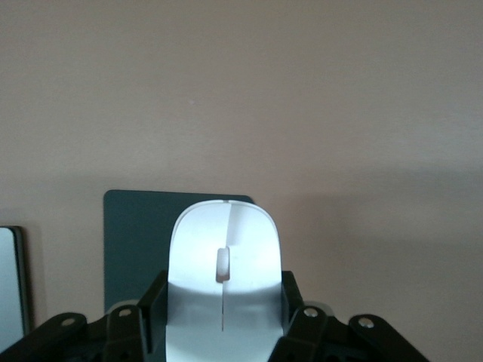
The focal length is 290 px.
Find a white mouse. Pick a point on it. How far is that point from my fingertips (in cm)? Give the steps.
Where the fingertips would meet: pixel (225, 294), depth ≈ 16.4 cm
White mouse: pixel (225, 268), depth ≈ 13.7 cm
Ahead = object depth − fingertip depth = 13.7 − 16.4 = -2.7 cm
Right of the fingertips ≈ 0.2 cm
Down from the fingertips ≈ -2.3 cm
Distance = √(ahead² + right² + down²) = √((-2.7)² + 0.2² + (-2.3)²) = 3.6 cm
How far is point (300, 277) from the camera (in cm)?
28.3
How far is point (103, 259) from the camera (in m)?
0.316
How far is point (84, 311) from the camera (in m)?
0.324
